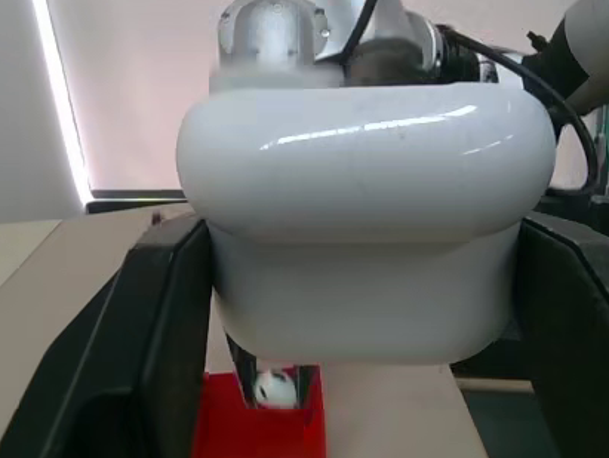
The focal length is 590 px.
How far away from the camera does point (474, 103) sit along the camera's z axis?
3.11 inches

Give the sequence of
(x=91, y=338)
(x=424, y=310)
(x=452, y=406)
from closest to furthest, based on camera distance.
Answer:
1. (x=91, y=338)
2. (x=424, y=310)
3. (x=452, y=406)

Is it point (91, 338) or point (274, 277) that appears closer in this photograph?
point (91, 338)

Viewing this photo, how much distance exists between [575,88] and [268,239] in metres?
0.331

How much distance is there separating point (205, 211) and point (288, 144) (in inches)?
0.64

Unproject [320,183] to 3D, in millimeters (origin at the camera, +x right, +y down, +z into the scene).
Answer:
(2, -6, 79)

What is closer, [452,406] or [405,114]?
[405,114]

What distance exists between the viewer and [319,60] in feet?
0.856

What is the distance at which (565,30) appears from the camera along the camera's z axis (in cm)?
35.2

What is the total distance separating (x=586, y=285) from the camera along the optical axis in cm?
7.2

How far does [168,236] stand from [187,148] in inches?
0.56

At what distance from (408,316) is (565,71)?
0.316 meters

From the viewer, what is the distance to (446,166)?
3.00 inches

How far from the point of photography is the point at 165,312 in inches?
2.80

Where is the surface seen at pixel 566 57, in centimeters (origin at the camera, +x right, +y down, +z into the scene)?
(16.0, -10.5, 35.0)

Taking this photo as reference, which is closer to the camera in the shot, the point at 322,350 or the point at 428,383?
the point at 322,350

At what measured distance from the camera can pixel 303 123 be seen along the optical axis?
80mm

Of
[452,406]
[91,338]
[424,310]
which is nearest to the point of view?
[91,338]

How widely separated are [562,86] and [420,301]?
0.317m

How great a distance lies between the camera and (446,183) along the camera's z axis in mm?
77

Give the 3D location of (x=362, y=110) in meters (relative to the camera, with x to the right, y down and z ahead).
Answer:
(0.008, -0.017, 0.080)

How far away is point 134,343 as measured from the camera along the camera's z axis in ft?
0.215
